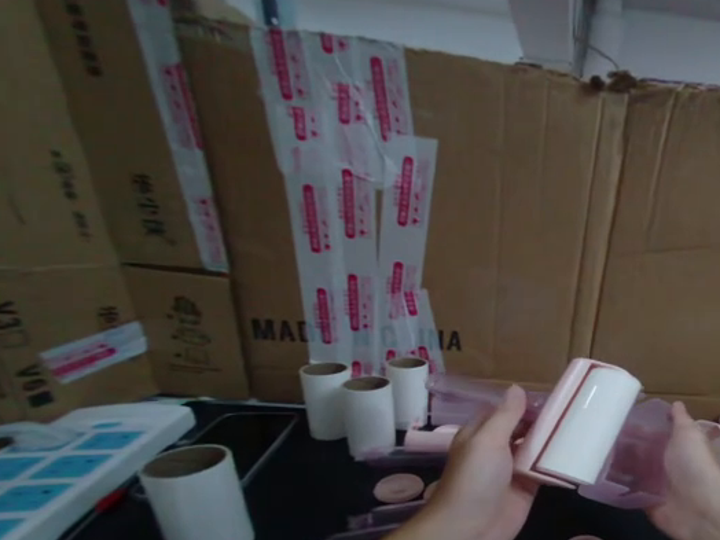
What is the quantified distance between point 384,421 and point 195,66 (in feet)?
1.452

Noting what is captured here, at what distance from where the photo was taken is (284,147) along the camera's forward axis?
547mm

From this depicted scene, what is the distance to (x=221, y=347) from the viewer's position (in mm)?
634

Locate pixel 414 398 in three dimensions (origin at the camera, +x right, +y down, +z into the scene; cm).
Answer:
(4.3, 17.9, 49.7)

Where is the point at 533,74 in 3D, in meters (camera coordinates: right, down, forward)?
(0.152, -0.238, 0.445)

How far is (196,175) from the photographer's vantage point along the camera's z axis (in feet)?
1.905

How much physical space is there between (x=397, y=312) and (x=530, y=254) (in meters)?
0.175

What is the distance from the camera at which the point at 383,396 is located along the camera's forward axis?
461 millimetres

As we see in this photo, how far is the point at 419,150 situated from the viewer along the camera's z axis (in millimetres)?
499

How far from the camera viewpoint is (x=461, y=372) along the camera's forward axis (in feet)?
1.779

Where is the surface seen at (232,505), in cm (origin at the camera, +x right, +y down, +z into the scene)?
(-8.6, 20.8, 34.2)

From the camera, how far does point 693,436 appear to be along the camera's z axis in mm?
226

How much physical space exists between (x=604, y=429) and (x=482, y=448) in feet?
0.284

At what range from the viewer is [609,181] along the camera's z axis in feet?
1.436

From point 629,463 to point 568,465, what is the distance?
0.090 m

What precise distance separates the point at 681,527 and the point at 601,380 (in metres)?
0.137

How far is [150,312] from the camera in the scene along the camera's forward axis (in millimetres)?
652
